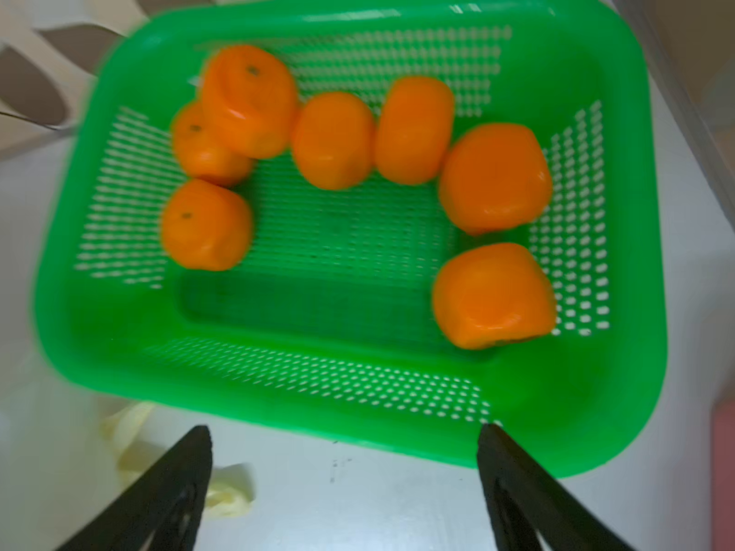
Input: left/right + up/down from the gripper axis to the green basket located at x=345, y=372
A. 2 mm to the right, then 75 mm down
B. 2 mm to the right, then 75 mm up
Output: A
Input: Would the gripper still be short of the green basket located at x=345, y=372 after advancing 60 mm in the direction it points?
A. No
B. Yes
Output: B
